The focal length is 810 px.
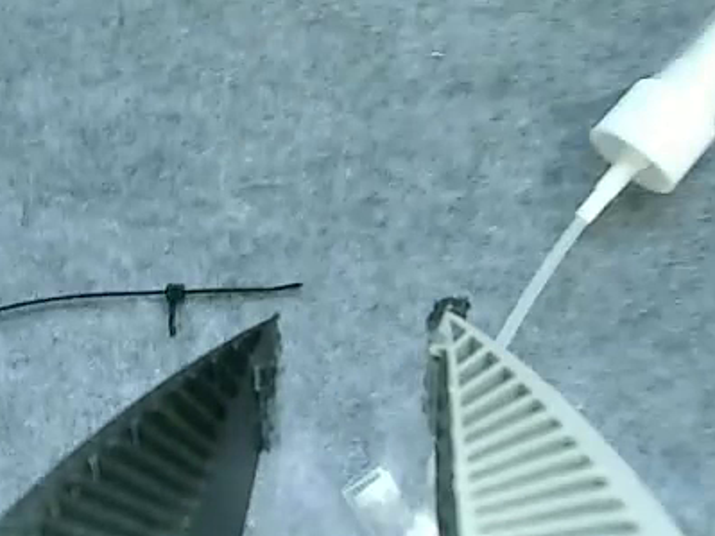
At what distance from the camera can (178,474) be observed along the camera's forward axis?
101 mm

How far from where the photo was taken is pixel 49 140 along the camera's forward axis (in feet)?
0.72

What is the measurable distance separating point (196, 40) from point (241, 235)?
5.5 centimetres

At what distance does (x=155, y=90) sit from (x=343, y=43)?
53 mm

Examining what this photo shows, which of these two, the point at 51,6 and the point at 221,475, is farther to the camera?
the point at 51,6

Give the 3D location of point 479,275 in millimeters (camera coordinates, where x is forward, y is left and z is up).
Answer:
(209, -31, -2)

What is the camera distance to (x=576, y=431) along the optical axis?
0.10m

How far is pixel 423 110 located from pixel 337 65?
0.084 feet

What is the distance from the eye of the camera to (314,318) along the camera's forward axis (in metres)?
0.21

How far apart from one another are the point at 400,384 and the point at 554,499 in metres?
0.12

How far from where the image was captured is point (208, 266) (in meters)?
0.22

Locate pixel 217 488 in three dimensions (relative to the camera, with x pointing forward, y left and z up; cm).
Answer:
(10.5, 1.8, -2.8)

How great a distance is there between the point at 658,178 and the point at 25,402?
17.5 centimetres

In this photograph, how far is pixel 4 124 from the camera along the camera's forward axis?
22.2 cm

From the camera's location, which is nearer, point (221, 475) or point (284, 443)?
point (221, 475)

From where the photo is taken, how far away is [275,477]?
0.709ft

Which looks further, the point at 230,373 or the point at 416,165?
the point at 416,165

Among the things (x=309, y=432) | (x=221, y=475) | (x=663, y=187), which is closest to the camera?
(x=221, y=475)

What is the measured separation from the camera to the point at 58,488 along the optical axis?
92 mm

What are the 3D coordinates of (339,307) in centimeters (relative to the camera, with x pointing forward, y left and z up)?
(21.3, 0.5, -1.0)

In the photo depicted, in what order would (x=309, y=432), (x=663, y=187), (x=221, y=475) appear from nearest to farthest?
(x=221, y=475) < (x=663, y=187) < (x=309, y=432)

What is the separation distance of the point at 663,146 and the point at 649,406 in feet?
0.21

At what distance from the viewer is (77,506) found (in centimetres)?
9.1
